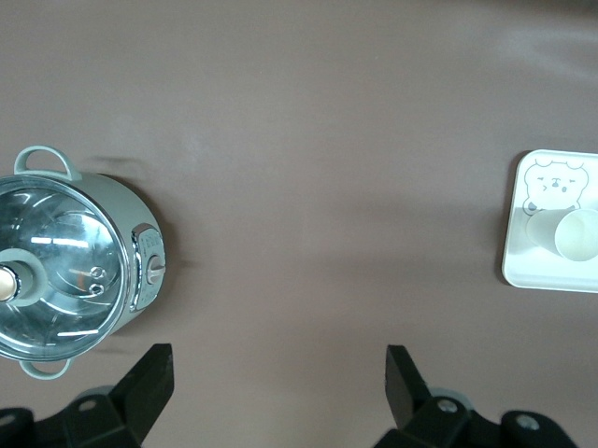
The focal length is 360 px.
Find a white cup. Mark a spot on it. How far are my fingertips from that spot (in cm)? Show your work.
Where the fingertips would meet: pixel (279, 364), depth ≈ 16.4 cm
White cup: pixel (565, 232), depth ≈ 49.8 cm
Ahead = object depth - fingertip depth = 49.8 - 16.4 = 33.4 cm
Right of the fingertips ≈ 37.6 cm
Down from the fingertips ≈ -5.6 cm
Total distance = √(ahead² + right² + down²) = √(33.4² + 37.6² + (-5.6)²) = 50.6 cm
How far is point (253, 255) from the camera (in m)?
0.586
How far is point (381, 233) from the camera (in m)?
0.583
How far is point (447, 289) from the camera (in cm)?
59.5
